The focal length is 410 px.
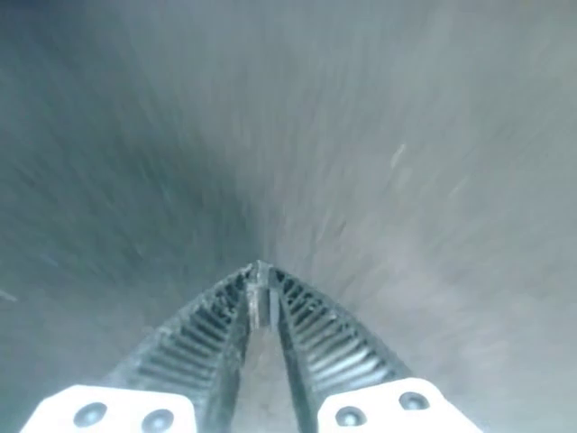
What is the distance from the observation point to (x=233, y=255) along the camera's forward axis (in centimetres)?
13.7

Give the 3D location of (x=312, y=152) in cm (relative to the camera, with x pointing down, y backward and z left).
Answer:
(-2.2, -13.6, -0.5)

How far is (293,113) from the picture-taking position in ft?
0.437

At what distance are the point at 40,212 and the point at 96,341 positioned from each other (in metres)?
0.046

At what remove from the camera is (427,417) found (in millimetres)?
74

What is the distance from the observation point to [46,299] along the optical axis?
0.132 meters

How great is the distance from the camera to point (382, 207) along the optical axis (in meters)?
0.141

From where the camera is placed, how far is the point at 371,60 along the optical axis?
13.3 cm

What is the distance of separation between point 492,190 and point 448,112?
0.107 feet

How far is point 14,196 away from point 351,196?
107 millimetres

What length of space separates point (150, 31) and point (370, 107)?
0.073m

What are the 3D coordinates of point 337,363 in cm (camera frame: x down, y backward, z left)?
(3.2, -8.7, -0.9)

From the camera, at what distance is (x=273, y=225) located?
0.451 feet

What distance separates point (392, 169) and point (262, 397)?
0.092 metres

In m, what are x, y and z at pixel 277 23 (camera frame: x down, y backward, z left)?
(-0.061, -0.128, 0.006)

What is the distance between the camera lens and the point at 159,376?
0.082 meters

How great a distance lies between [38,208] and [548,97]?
0.174 metres

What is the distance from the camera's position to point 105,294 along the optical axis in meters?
0.134
